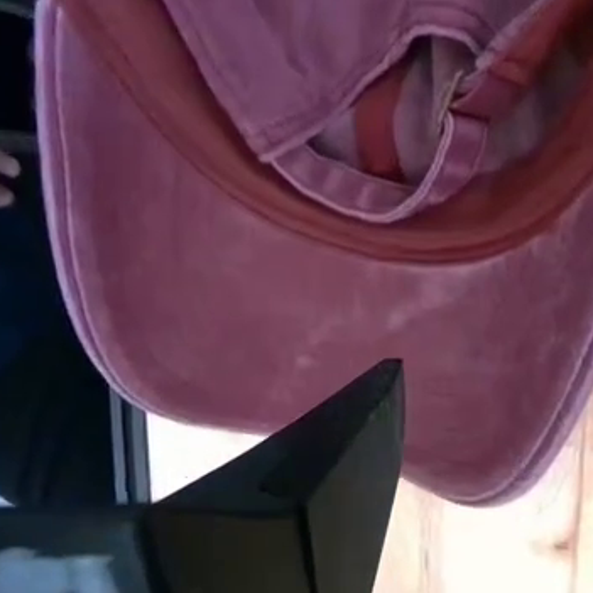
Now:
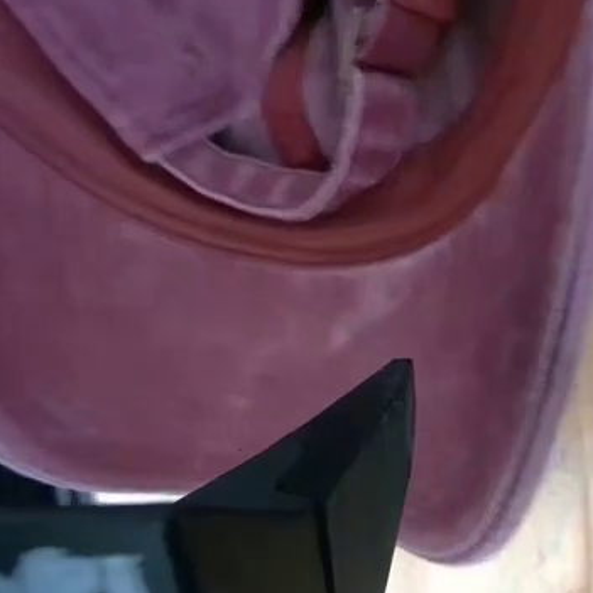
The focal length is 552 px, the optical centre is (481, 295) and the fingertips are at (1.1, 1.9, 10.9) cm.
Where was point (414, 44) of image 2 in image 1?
[497, 101]
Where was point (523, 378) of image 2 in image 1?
[558, 371]
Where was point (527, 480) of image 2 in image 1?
[554, 446]
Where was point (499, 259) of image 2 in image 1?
[546, 282]
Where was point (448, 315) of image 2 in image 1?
[491, 316]
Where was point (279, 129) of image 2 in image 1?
[366, 142]
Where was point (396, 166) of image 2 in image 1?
[461, 189]
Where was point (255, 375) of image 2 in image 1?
[320, 343]
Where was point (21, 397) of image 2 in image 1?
[135, 342]
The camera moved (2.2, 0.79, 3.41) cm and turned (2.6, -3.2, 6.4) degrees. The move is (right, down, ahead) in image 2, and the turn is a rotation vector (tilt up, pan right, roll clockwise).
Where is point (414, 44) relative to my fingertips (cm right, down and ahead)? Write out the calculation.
Match in image 1: (497, 101)
Lens distortion: small
Without the rotation = (497, 101) rotated by (-2.6, 3.2, -6.4) degrees = (507, 126)
Shift in x = 507 - 414 = 93 px
Pixels from centre = 507 - 481 = 26 px
Depth = (focal length · move right - pixels from centre · move ahead) / shift = (552 · 2.2 - 26 · 3.41) / 93 = (1214.4 - 88.66) / 93 = 1125.74 / 93 = 12.1 cm
Right of the camera = (x - centre x) · depth / focal length = (414 - 481) · 12.1 / 552 = -1.5 cm
Down from the camera = (y - centre y) · depth / focal length = (44 - 295) · 12.1 / 552 = -5.5 cm
Offset = (right, down, depth) - fingertips = (-1.5, -5.5, 12.1) - (1.1, 1.9, 10.9) = (-2.6, -7.4, 1.2) cm
If I closed now, would that point be between the fingertips? no
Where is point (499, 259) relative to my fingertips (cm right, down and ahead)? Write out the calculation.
Match in image 1: (546, 282)
Lens distortion: small
Without the rotation = (546, 282) rotated by (-2.6, 3.2, -6.4) degrees = (577, 298)
Shift in x = 577 - 499 = 78 px
Pixels from centre = 577 - 481 = 96 px
Depth = (focal length · move right - pixels from centre · move ahead) / shift = (552 · 2.2 - 96 · 3.41) / 78 = (1214.4 - 327.36) / 78 = 887.04 / 78 = 11.4 cm
Right of the camera = (x - centre x) · depth / focal length = (499 - 481) · 11.4 / 552 = 0.4 cm
Down from the camera = (y - centre y) · depth / focal length = (259 - 295) · 11.4 / 552 = -0.7 cm
Offset = (right, down, depth) - fingertips = (0.4, -0.7, 11.4) - (1.1, 1.9, 10.9) = (-0.7, -2.6, 0.5) cm
If I closed now, would that point be between the fingertips? no
